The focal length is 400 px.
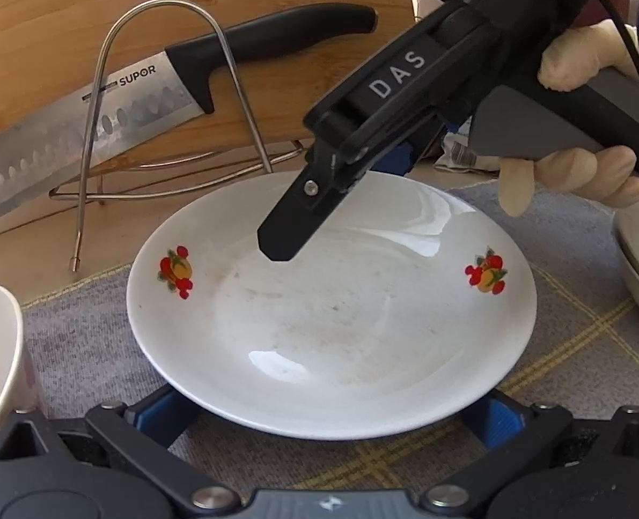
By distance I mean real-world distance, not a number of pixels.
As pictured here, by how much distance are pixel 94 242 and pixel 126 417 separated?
19.2cm

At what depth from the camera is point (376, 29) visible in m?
0.248

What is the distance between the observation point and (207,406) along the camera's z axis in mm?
110

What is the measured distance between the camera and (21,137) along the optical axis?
0.186m

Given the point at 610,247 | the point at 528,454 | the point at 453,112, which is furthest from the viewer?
the point at 610,247

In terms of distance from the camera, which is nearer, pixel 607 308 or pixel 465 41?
pixel 465 41

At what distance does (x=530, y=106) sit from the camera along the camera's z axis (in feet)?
0.495

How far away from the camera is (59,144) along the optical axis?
197 millimetres

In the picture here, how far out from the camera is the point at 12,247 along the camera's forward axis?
0.250 meters

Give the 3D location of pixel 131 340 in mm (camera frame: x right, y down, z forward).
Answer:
(-90, 37, 174)

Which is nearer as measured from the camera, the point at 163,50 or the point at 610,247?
the point at 163,50

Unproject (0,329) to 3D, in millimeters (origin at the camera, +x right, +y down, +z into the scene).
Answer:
(-129, 26, 122)

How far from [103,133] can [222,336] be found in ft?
0.471

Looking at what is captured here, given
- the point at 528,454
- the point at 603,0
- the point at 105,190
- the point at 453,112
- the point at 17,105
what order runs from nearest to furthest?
the point at 528,454, the point at 603,0, the point at 453,112, the point at 17,105, the point at 105,190

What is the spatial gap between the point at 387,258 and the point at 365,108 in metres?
0.122

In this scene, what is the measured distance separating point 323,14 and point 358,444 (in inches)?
9.18

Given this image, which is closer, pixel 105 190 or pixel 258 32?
pixel 258 32

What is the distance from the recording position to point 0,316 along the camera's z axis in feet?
0.398

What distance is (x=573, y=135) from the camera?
0.486 feet

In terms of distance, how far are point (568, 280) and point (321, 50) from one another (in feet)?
0.706

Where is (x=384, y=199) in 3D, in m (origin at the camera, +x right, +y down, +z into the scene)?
(0.039, -0.036, 0.238)

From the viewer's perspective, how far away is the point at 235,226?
0.740 feet

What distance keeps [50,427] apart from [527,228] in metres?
0.291
